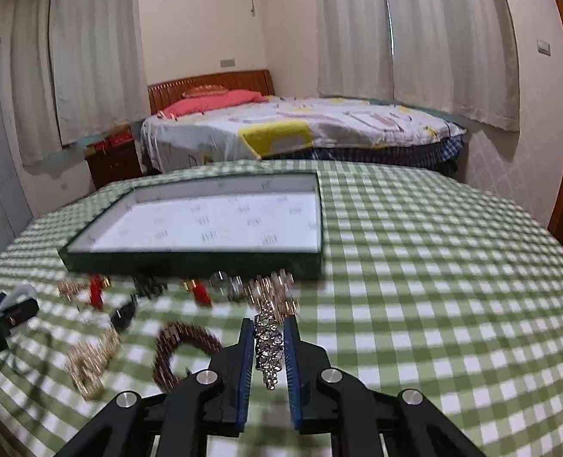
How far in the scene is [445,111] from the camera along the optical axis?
4.139ft

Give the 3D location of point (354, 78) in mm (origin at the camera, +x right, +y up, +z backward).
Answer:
(569, 1167, -1739)

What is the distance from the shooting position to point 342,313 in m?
0.198

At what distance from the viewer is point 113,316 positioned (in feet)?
0.619

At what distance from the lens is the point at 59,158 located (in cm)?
176.2

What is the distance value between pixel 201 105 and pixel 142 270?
2.116 m

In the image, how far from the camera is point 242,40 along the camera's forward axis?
2.398 metres

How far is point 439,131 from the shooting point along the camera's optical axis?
114.4cm

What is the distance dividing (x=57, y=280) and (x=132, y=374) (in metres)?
0.225

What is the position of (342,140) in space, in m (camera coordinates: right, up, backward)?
(0.200, 0.289, -0.810)

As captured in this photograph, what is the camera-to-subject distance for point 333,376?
0.226 ft

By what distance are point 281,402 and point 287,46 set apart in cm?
297.4

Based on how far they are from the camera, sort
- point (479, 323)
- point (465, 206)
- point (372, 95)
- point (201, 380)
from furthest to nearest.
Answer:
point (372, 95) > point (465, 206) > point (479, 323) > point (201, 380)

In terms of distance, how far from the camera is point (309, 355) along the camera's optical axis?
0.276 ft

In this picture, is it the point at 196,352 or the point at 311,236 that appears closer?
the point at 196,352

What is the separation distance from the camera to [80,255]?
0.246m

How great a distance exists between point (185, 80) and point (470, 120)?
2455 millimetres

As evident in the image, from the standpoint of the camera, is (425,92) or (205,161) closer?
(205,161)

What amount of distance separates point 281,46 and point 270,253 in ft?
9.638

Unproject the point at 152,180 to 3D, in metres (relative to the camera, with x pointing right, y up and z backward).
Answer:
(-0.301, 0.121, -0.565)

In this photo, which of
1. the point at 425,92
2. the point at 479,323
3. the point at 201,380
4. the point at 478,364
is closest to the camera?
the point at 201,380

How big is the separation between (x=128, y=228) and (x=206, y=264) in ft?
0.690

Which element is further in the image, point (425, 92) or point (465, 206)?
point (425, 92)
